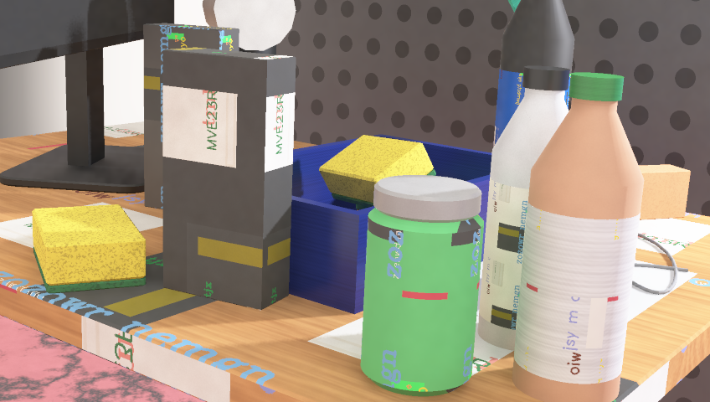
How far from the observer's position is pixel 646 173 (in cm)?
100.7

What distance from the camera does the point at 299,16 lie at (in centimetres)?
157.3

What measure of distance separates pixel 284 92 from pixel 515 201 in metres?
0.183

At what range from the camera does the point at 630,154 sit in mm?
546

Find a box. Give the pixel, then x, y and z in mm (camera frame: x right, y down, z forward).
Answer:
(228, 174), at (-92, -19, 686)

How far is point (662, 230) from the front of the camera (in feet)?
3.213

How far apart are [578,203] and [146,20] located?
2.839ft

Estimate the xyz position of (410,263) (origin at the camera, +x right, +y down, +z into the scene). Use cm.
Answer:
(3.2, 3.6, 54.2)

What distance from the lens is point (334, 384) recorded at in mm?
577

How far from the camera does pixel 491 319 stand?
0.648 metres

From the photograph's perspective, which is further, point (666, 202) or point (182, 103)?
point (666, 202)

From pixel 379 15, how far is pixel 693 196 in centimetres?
54.8

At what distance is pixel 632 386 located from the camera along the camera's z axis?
595 mm

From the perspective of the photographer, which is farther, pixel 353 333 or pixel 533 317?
pixel 353 333

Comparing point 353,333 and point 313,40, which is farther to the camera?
point 313,40

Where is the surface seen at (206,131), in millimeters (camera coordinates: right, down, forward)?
(-108, -51, 688)

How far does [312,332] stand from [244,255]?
0.080 metres

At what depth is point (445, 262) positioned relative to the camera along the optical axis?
1.779ft
